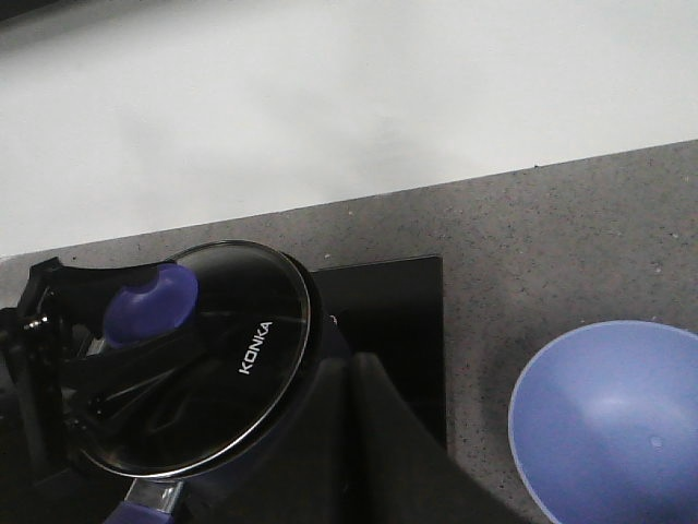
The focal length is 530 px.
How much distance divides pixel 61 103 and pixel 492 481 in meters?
0.523

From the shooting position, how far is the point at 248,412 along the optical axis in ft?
0.996

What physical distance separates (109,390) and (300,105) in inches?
12.61

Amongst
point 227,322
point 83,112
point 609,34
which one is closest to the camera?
point 227,322

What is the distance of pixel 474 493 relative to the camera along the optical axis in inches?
2.60

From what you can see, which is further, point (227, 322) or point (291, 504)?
point (227, 322)

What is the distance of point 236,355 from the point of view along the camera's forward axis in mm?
330

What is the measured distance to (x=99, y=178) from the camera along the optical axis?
2.004 ft

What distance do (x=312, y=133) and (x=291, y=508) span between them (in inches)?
20.25

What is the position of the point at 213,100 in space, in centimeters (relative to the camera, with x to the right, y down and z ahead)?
(-13.7, -14.7, 52.6)

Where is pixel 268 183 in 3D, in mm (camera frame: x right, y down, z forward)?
(-96, -76, 609)

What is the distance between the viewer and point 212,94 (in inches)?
20.48

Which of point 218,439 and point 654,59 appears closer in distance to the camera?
point 218,439

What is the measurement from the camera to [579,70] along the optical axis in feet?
1.616

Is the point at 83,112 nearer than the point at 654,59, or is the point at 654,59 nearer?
the point at 654,59

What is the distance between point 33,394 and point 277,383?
129mm

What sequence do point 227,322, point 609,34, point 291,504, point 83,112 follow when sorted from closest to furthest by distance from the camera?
1. point 291,504
2. point 227,322
3. point 609,34
4. point 83,112

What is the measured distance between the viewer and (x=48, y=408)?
0.956ft

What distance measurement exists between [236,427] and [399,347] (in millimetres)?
208

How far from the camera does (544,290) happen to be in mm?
473

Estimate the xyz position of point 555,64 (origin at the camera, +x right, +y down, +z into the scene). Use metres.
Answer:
(0.184, -0.169, 0.489)

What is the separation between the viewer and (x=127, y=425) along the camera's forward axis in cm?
32.8

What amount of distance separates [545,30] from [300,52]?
21.5 cm
